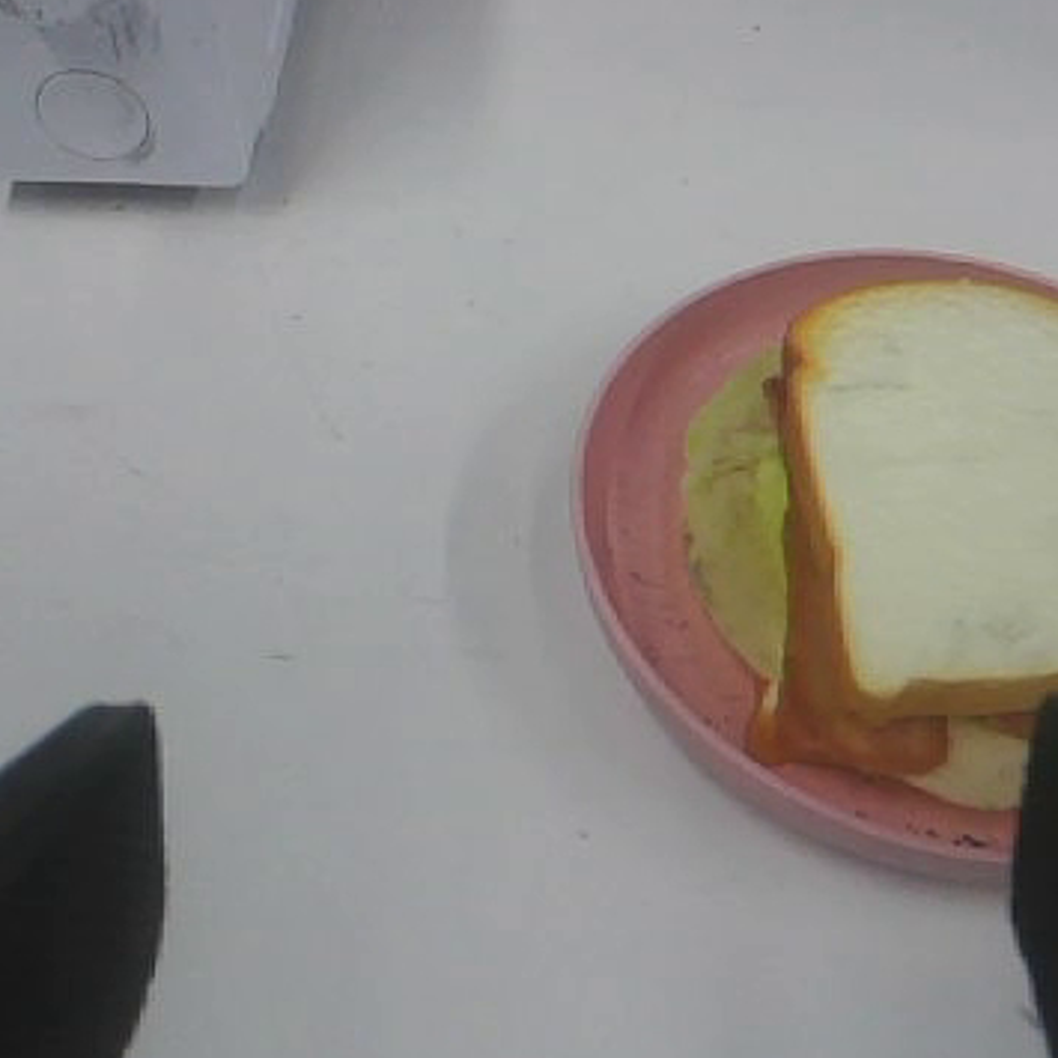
need distance the pink plate at pixel column 630, row 514 to the round button at pixel column 93, row 111
22.4cm

How wide does the round button at pixel column 93, row 111 measure?
3.5cm

Can you tell how far the pink plate is from the camera?
43.2cm

